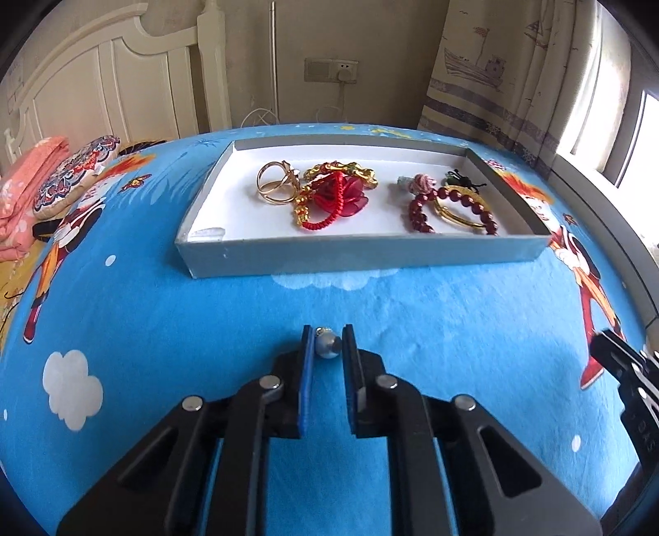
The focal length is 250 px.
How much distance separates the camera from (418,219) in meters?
0.19

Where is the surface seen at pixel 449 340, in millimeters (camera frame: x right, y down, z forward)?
(72, 41, 136)

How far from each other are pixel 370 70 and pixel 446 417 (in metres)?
0.95

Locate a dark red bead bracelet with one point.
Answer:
(424, 206)

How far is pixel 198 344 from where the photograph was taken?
12.9 centimetres

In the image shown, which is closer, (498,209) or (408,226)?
(408,226)

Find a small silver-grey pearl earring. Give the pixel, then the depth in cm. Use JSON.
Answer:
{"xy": [328, 348], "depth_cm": 12.1}

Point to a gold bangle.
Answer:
(456,218)

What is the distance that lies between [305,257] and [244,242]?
3.7cm

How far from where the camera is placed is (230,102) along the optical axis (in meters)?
0.70

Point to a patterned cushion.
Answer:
(74,177)

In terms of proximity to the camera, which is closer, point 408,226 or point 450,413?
point 450,413

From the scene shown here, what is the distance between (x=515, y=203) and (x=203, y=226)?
292 mm

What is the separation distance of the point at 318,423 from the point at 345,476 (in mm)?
30

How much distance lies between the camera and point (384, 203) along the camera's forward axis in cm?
21.6

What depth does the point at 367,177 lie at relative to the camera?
9.14 inches

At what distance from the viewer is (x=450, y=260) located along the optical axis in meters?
0.17

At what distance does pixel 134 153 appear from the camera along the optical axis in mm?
315

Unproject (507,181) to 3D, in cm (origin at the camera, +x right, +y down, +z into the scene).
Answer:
(26.6, -13.4, 29.2)

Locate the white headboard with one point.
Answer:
(107,82)

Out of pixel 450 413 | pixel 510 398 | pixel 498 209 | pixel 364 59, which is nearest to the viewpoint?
pixel 450 413

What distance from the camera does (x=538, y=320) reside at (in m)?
0.14

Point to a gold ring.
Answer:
[275,186]
